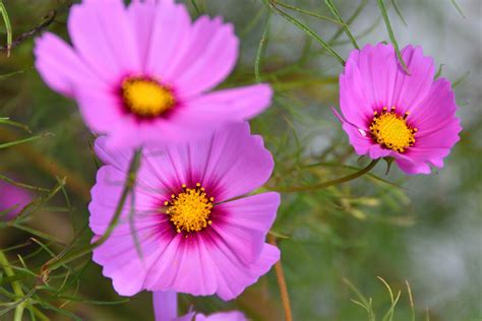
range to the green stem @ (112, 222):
12 inches.
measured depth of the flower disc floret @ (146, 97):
13 inches.
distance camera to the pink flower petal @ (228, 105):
12 inches.
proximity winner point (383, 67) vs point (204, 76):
Point (204, 76).
